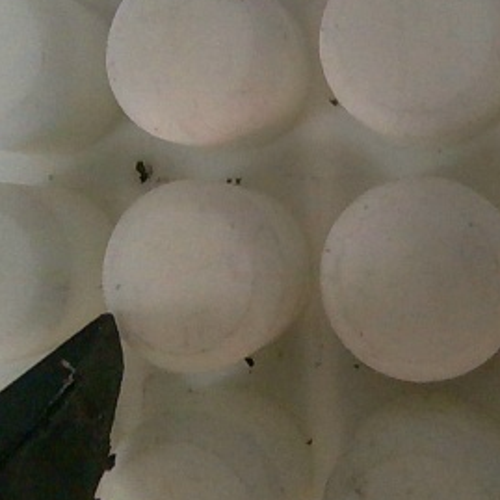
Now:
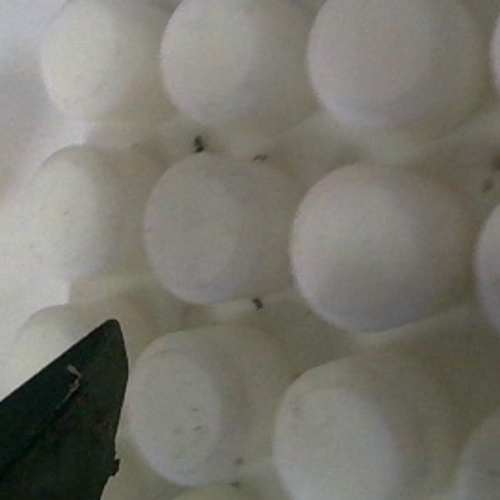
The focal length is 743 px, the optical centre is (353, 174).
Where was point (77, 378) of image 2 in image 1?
on the gripper
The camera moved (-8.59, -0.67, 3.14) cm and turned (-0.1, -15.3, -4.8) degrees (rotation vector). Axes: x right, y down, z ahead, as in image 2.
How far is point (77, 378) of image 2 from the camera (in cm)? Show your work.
Match in image 1: it moves with the camera, so can't triangulate
Depth by eye ≈ 8.4 cm
